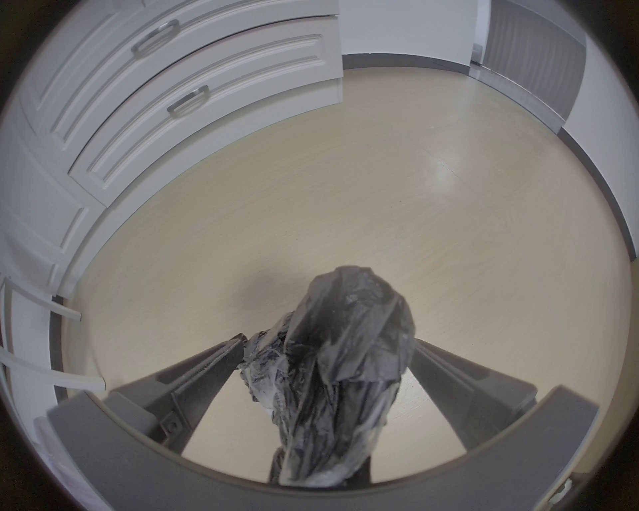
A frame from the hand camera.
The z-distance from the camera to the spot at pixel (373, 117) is 36.4 centimeters.
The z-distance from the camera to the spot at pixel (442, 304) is 17.4 centimeters.
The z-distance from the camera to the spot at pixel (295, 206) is 26.5 centimeters.
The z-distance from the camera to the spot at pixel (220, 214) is 28.8 centimeters.
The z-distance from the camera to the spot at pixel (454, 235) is 20.7 centimeters.
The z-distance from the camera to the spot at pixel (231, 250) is 25.0 centimeters.
